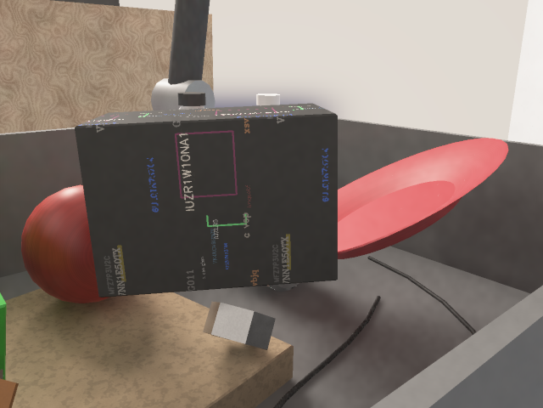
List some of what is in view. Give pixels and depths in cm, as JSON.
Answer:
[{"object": "plate", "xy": [411, 194], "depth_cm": 34.7}, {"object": "nut", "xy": [239, 325], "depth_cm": 25.4}]

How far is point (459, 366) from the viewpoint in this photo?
10.5 cm

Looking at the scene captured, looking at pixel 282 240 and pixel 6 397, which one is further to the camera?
pixel 282 240

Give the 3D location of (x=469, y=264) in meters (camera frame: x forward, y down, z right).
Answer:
(0.433, 0.053, 0.172)

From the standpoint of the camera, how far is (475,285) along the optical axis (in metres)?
0.41

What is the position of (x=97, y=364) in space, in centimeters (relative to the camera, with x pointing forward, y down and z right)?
(26.3, 8.4, -9.2)

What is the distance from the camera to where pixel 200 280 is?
0.781 ft

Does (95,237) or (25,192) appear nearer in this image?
(95,237)

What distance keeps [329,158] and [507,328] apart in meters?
0.12

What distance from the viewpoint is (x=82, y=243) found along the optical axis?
11.41 inches

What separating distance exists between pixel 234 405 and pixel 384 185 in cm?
20.8

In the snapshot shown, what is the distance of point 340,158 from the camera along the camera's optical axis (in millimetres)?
522

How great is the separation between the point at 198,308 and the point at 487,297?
0.23 m

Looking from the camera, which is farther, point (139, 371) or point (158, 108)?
point (158, 108)

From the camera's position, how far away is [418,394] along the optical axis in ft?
0.32

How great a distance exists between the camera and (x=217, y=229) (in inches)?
9.12

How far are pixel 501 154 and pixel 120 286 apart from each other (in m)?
0.22

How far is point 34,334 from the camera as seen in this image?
290mm
